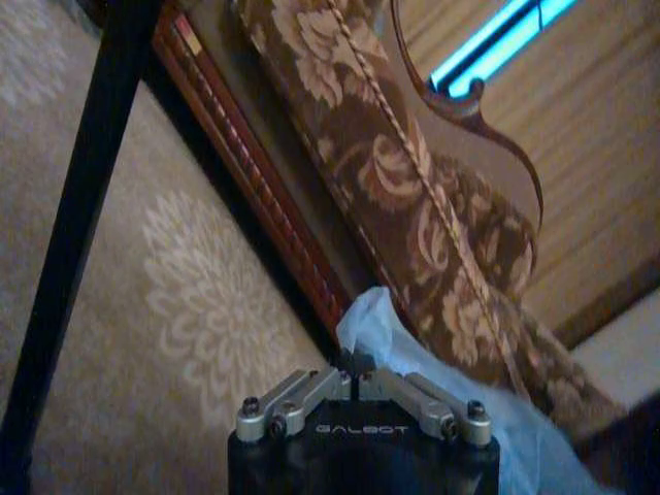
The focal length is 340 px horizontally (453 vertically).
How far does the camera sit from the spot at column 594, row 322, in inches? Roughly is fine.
roughly 114 inches
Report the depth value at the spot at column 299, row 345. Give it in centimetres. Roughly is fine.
roughly 86 centimetres
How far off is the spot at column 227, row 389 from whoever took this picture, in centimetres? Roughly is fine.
roughly 55 centimetres
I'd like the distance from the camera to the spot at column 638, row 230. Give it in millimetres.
roughly 2652 millimetres
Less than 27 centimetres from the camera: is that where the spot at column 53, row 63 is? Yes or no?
no
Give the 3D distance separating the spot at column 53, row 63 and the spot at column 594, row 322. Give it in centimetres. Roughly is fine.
roughly 366 centimetres
